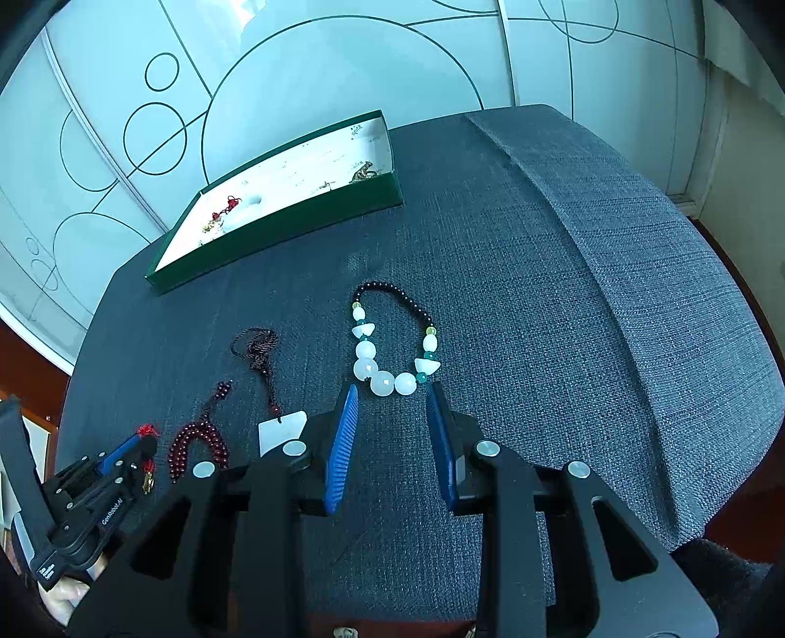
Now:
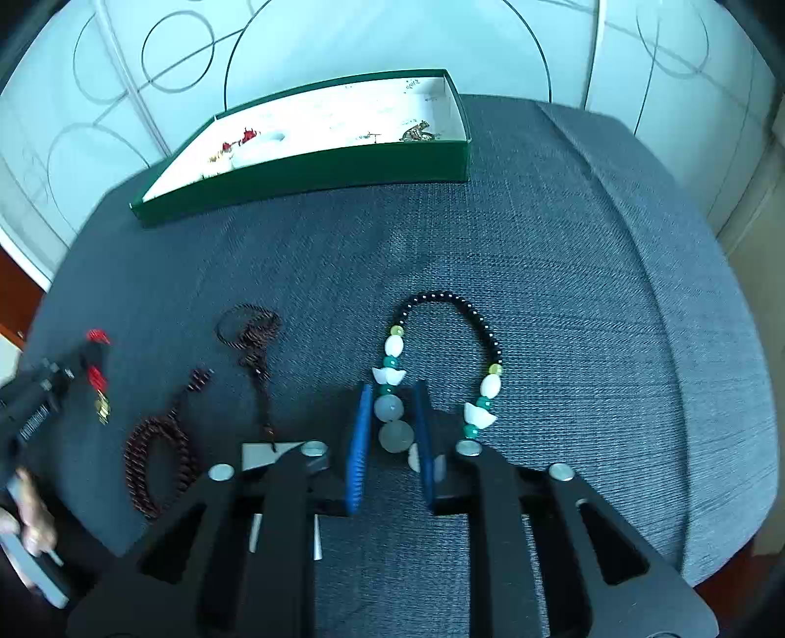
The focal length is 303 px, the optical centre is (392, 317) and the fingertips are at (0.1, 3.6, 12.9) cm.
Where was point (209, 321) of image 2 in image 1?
[225, 347]
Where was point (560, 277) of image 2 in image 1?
[481, 254]
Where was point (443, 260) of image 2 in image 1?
[386, 266]
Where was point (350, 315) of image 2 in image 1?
[323, 320]
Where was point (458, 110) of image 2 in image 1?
[389, 145]
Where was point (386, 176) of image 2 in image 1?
[341, 215]
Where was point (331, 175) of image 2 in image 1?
[300, 223]
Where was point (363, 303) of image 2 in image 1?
[332, 309]
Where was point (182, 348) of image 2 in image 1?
[206, 375]
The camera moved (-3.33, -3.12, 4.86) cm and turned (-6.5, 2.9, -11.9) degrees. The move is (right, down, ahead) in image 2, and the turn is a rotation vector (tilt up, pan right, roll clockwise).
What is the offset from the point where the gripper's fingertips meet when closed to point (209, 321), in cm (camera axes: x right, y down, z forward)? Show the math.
Match in image 1: (225, 347)
Lens distortion: significant, but it mostly cancels in the depth
With the camera's turn undone = (225, 347) rotated by (6.5, -2.9, 11.9) degrees = (205, 275)
Disparity in y = 275 - 321 = -46 px
Pixels from centre = 275 - 317 = -42 px
Depth = (focal length * move down - pixels from centre * move ahead) / disparity = (303 * (-3.12) - (-42) * 4.86) / (-46) = (-945.36 - (-204.12)) / (-46) = -741.24 / (-46) = 16.1 cm
Right of the camera ~ -11.2 cm
Down from the camera ~ 0.2 cm
Offset = (right, down, depth) - fingertips = (-11.2, 0.2, 16.1) - (0.1, 3.6, 12.9) = (-11.3, -3.4, 3.2) cm
Would the fingertips close on that exact spot? no
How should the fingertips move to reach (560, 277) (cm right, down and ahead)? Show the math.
Match in image 1: (481, 254)
Lens distortion: too large to triangulate
Depth ~ 15.1 cm
Right of the camera ~ 9.5 cm
Down from the camera ~ -2.3 cm
Offset = (right, down, depth) - fingertips = (9.5, -2.3, 15.1) - (0.1, 3.6, 12.9) = (9.4, -5.9, 2.2) cm
Would the fingertips close on that exact spot? no
